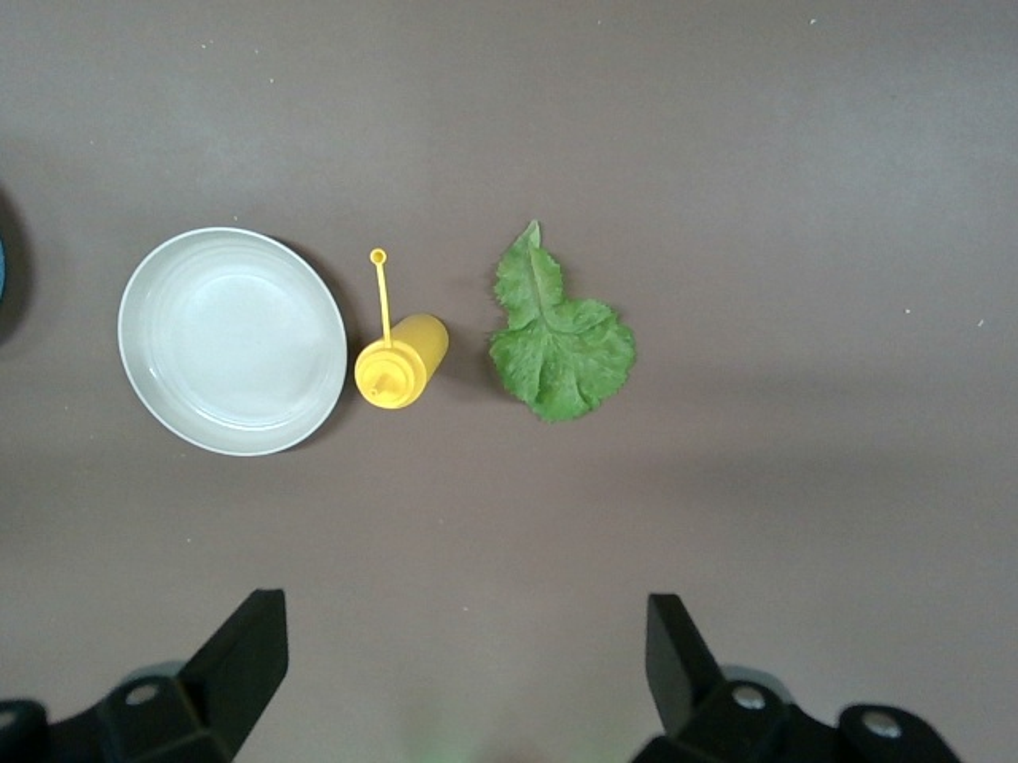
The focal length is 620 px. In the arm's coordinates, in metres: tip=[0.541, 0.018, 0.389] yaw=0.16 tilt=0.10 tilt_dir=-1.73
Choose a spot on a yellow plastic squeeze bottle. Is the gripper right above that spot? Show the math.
Yellow plastic squeeze bottle: at (393, 369)
Where the gripper would land: (509, 364)
Error right in the picture: about -0.071 m
Error up in the picture: about 0.020 m
Picture right, in the arm's axes = (cos(yaw), sin(yaw)) = (cos(0.16), sin(0.16)) = (0.987, 0.159)
Picture up, in the arm's axes = (-sin(yaw), cos(yaw)) = (-0.159, 0.987)
Move = error right * picture right + error up * picture up = -0.071 * (0.987, 0.159) + 0.020 * (-0.159, 0.987) = (-0.073, 0.008) m
New position = tip + move = (0.541, 0.018) + (-0.073, 0.008) = (0.468, 0.026) m
Length of the move = sqrt((-0.073)^2 + 0.008^2) = 0.073 m
Lined up (within 0.02 m)? 0.073 >= 0.02, so no
